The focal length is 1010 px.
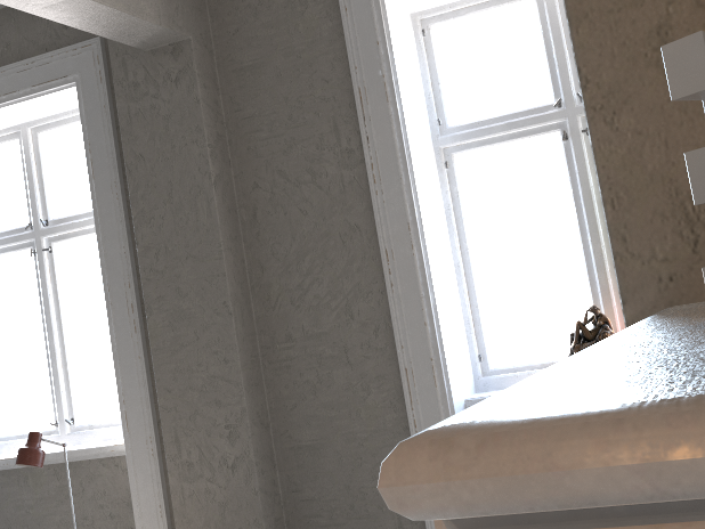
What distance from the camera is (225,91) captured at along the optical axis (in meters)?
4.88

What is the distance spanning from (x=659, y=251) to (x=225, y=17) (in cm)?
428

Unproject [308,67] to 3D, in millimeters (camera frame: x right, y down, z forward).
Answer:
(-207, -926, 4710)

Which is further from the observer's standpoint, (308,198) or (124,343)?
(124,343)

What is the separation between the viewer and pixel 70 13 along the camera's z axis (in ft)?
13.6

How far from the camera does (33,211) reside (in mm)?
5788

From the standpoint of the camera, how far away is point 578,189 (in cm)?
462

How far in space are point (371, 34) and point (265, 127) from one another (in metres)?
0.68

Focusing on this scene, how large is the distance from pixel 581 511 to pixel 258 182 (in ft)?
15.1

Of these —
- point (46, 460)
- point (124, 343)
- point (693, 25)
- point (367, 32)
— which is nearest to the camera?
point (693, 25)

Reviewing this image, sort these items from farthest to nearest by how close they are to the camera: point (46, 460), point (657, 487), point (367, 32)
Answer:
point (46, 460), point (367, 32), point (657, 487)

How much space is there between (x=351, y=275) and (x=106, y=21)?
156 cm

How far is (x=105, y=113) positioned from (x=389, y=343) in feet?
6.22

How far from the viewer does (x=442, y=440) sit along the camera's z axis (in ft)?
0.80

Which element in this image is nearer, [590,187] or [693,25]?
[693,25]

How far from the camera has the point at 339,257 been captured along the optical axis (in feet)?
15.3

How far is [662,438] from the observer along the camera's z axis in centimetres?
22

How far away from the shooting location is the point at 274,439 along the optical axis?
4792mm

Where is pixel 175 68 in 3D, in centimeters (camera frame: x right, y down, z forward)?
(-84, -93, 476)

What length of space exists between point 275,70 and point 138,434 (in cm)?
192

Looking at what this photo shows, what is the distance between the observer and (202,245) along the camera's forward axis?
471 centimetres

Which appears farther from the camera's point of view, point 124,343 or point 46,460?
point 46,460

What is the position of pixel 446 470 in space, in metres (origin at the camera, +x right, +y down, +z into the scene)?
(0.02, 0.05, 0.24)
